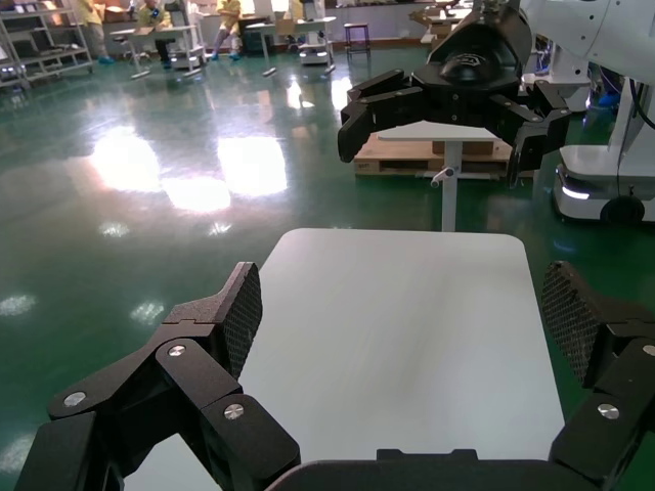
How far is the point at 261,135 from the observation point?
363.8cm

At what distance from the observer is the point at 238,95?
14.835 feet

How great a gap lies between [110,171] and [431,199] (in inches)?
86.60

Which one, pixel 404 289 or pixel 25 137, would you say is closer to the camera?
pixel 404 289

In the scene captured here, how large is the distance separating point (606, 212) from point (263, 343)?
183.0 centimetres

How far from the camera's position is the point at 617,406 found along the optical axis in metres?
0.080

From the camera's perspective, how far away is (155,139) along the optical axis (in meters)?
3.648

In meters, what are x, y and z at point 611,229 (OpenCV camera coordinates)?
(1.303, -0.073, 1.929)

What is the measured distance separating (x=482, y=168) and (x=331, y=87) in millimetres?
2599

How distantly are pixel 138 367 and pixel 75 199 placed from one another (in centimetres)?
315.6

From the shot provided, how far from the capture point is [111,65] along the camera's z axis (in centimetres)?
599.0

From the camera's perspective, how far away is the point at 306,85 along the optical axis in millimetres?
4753

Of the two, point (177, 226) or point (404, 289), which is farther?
point (177, 226)

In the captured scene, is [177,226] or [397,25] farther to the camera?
[397,25]

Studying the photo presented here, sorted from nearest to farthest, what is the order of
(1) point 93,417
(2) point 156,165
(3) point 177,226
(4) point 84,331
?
(1) point 93,417 → (4) point 84,331 → (3) point 177,226 → (2) point 156,165

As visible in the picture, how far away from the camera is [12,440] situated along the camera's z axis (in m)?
1.529

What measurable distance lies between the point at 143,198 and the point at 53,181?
2.379 ft

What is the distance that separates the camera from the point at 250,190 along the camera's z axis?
9.454ft

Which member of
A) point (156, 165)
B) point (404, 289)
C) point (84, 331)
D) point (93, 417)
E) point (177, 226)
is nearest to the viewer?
point (93, 417)

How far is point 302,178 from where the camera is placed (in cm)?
300.1

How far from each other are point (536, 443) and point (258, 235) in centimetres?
202.0

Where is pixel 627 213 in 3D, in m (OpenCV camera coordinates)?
(1.339, -0.145, 1.868)

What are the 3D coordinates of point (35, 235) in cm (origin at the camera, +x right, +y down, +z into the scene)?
(-157.8, -5.2, 254.8)
